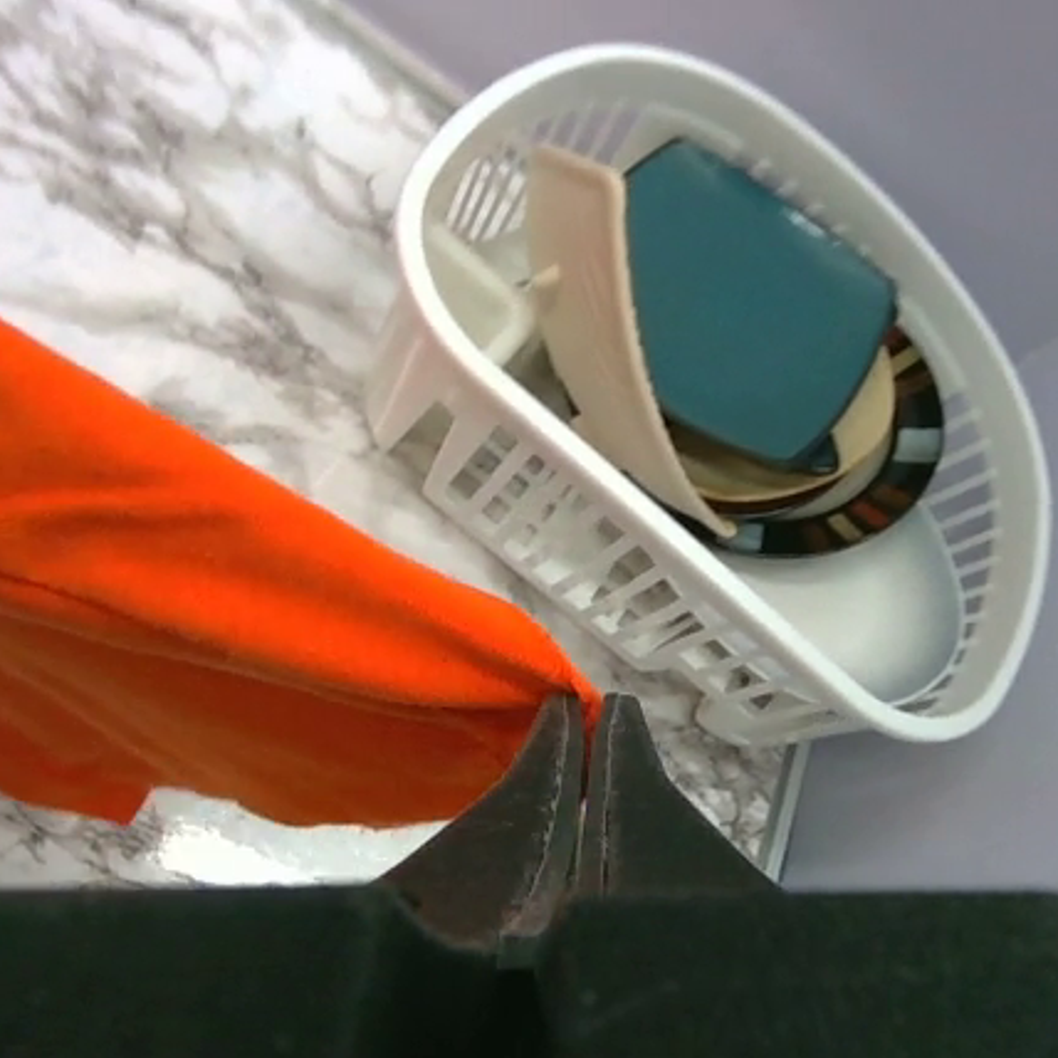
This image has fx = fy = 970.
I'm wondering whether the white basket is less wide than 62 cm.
Yep.

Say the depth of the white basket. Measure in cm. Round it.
48 cm.

